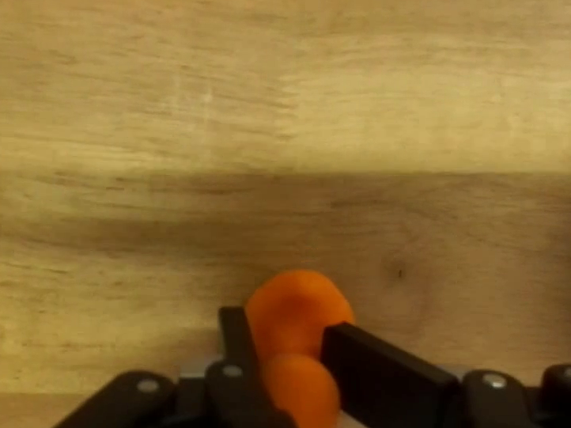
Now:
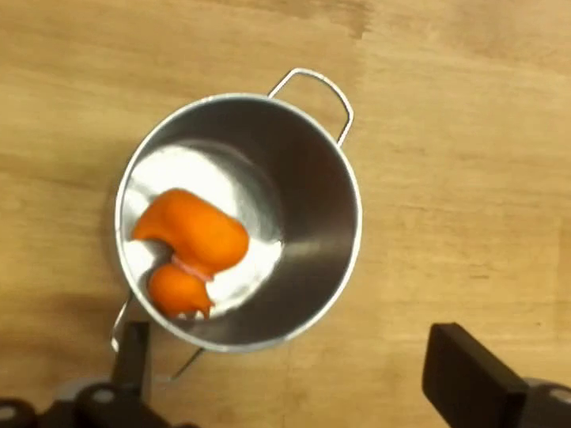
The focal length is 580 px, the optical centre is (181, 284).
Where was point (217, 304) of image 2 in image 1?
out of view
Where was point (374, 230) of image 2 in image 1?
out of view
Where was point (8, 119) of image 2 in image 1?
[540, 121]
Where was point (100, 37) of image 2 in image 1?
out of view
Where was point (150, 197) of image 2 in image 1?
out of view
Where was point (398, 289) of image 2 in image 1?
out of view
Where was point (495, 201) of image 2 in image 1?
out of view
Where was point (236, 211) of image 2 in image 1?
out of view
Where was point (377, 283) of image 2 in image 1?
out of view
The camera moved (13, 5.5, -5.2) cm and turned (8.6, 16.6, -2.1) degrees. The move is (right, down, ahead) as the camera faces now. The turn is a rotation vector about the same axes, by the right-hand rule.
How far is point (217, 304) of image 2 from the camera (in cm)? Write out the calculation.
Same point in image 1: out of view, so can't triangulate
Depth ≈ 27.8 cm
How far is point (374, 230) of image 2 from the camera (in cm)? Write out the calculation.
Same point in image 1: out of view, so can't triangulate
Depth ≈ 30.0 cm
